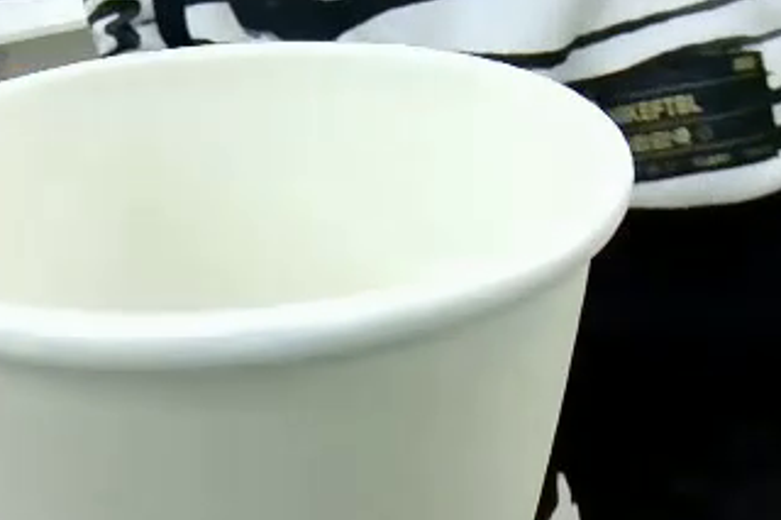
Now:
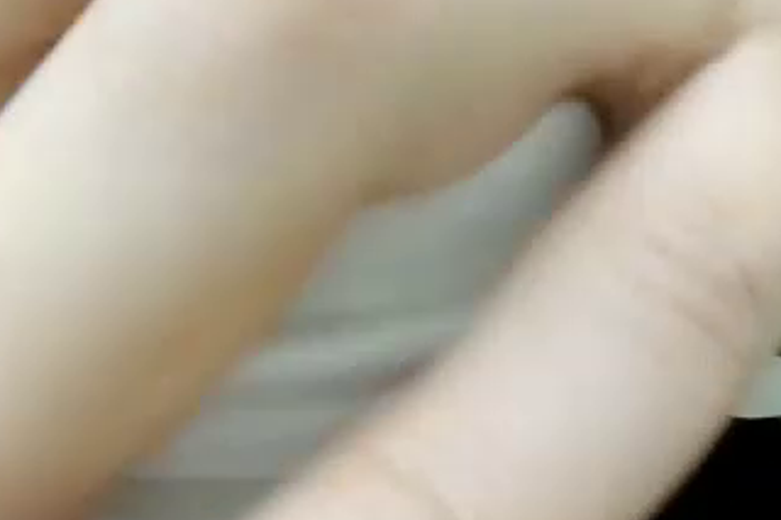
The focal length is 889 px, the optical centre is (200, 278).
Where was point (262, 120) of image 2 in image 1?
moved
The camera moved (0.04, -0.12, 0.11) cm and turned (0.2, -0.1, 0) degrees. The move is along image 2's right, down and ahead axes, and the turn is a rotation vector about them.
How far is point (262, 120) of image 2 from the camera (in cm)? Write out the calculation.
Match in image 1: it moved, so can't triangulate
Depth: about 5.5 cm
